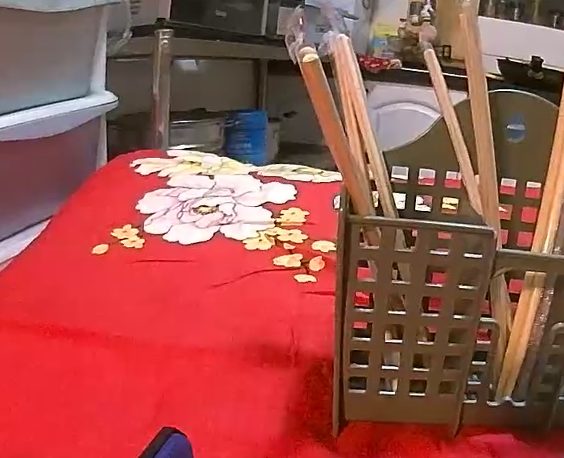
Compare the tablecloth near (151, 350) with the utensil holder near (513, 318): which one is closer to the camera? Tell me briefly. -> It looks like the utensil holder is nearer.
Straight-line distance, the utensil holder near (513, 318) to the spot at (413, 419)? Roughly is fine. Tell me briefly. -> Just about 7 centimetres.
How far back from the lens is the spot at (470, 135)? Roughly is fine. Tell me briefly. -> Estimated at 24 centimetres.
